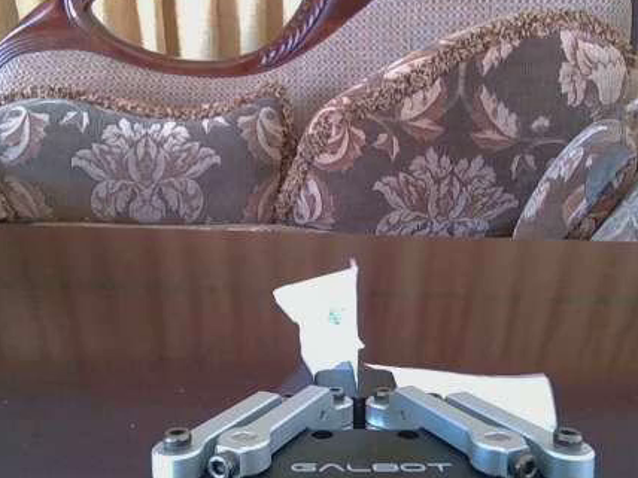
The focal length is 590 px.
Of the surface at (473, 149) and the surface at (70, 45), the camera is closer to the surface at (473, 149).
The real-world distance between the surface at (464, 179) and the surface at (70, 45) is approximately 1.0 m.
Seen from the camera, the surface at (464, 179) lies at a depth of 1.2 m.
